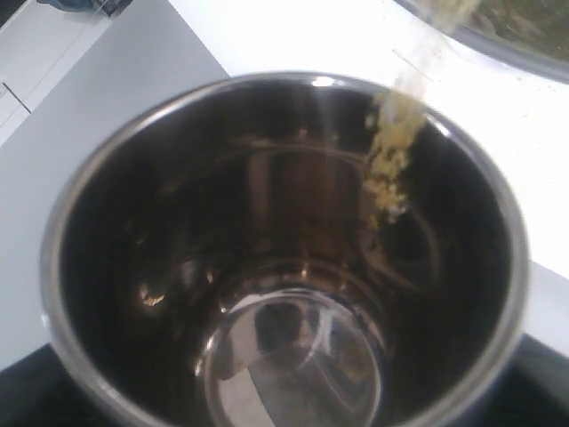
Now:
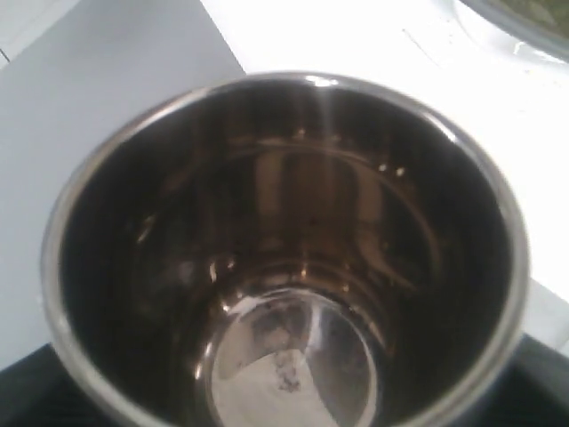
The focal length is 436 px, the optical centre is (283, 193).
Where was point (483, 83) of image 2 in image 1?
[478, 94]
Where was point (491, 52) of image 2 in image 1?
[480, 64]
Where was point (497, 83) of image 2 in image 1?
[491, 93]
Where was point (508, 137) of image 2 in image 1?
[512, 144]
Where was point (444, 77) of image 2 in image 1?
[440, 91]
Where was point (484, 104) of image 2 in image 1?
[483, 114]
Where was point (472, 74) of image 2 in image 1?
[466, 86]
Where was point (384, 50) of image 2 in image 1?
[378, 70]
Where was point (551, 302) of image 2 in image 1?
out of view
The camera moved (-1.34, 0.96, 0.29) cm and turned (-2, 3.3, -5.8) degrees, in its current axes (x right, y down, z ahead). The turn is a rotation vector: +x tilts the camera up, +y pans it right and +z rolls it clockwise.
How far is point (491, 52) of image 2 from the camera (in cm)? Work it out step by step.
Same point in image 1: (480, 64)
Lens distortion: small
Without the rotation = (480, 64) rotated by (2, -3.3, 5.8) degrees = (465, 70)
Shift in x = 465 - 491 = -26 px
Pixels from centre = 465 - 283 = 182 px
Depth = (focal length * move right - pixels from centre * move ahead) / shift = (436 * (-1.34) - 182 * 0.29) / (-26) = (-584.24 - 52.78) / (-26) = -637.02 / (-26) = 24.5 cm
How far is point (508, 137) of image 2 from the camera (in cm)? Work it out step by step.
Same point in image 1: (512, 144)
Lens distortion: small
Without the rotation = (512, 144) rotated by (2, -3.3, 5.8) degrees = (486, 152)
Shift in x = 486 - 508 = -22 px
Pixels from centre = 486 - 283 = 203 px
Depth = (focal length * move right - pixels from centre * move ahead) / shift = (436 * (-1.34) - 203 * 0.29) / (-22) = (-584.24 - 58.87) / (-22) = -643.11 / (-22) = 29.2 cm
